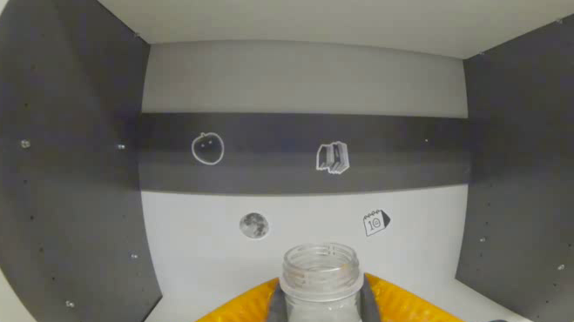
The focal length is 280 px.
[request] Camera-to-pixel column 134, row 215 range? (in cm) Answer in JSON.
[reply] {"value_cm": 34}
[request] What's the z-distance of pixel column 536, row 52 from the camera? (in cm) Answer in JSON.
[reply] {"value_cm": 21}
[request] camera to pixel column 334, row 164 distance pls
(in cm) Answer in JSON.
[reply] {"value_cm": 38}
